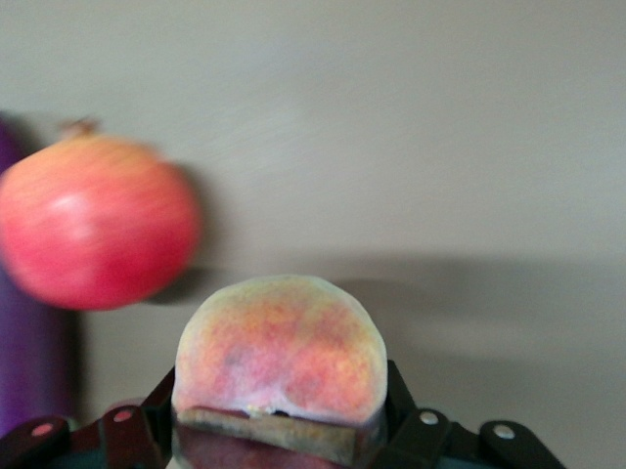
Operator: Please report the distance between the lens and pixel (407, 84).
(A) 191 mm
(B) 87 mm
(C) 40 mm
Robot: A
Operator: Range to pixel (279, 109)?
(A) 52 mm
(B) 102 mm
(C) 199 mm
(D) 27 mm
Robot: C
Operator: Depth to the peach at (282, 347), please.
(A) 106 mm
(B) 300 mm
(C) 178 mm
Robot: A
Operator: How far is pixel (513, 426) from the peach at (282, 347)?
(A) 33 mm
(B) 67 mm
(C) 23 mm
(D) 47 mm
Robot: B
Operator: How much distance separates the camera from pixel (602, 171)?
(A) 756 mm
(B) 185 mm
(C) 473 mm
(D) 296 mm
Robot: B
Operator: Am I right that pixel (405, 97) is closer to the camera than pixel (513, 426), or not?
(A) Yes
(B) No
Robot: B
